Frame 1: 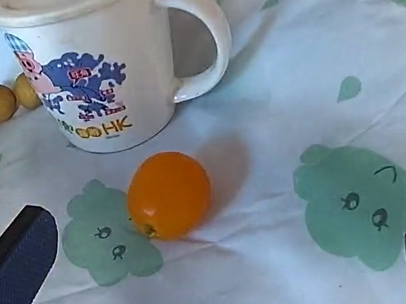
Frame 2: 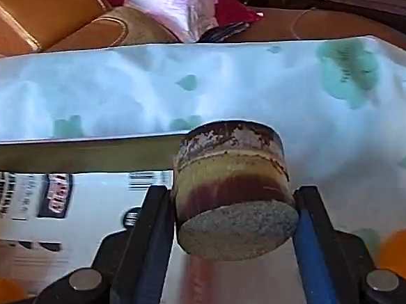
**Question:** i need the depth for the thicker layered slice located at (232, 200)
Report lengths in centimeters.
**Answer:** 10.3

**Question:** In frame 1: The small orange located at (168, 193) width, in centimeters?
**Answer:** 3.6

